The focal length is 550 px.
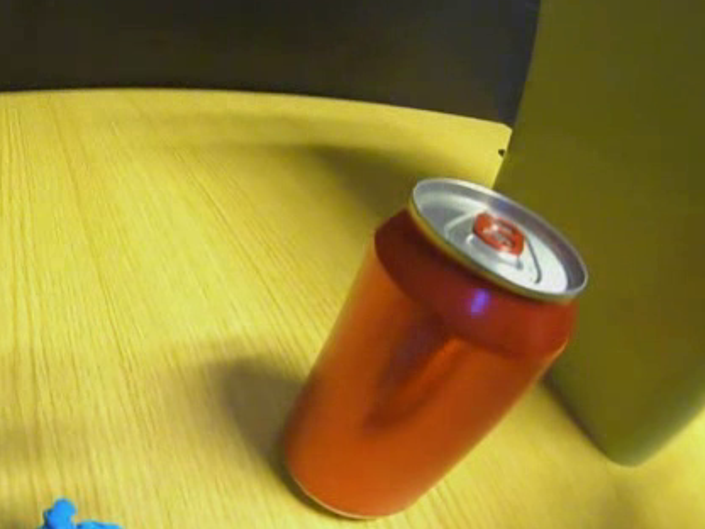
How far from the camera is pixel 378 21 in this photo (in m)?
0.51

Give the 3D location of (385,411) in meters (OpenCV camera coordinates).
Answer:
(0.012, 0.046, 0.155)

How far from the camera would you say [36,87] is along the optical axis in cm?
39.7

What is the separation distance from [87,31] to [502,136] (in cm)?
53.4

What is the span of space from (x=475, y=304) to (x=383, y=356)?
0.03 m

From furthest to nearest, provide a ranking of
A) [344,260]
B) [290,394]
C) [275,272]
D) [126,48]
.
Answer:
[126,48]
[344,260]
[275,272]
[290,394]

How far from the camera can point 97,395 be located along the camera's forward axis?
17.8cm

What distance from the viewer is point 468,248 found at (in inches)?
5.44

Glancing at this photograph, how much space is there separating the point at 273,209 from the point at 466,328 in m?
0.23

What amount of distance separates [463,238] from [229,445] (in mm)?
117

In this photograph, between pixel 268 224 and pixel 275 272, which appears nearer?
pixel 275 272

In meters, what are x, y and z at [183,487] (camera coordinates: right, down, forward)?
(-0.051, 0.085, 0.162)

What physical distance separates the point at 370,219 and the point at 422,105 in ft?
1.02

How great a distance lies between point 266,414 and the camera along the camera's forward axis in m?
0.20

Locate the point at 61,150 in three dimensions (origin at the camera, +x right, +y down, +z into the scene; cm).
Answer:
(-19.1, -9.6, 33.0)

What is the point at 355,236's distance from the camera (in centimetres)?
34.8

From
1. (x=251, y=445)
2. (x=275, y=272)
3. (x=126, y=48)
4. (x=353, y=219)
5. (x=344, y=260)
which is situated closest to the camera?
(x=251, y=445)

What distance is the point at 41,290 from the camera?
0.21 meters

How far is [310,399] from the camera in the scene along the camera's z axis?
17.9cm

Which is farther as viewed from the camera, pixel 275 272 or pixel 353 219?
pixel 353 219

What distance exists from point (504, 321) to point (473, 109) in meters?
0.57

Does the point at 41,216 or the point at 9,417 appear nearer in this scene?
the point at 9,417

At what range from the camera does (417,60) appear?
557 millimetres
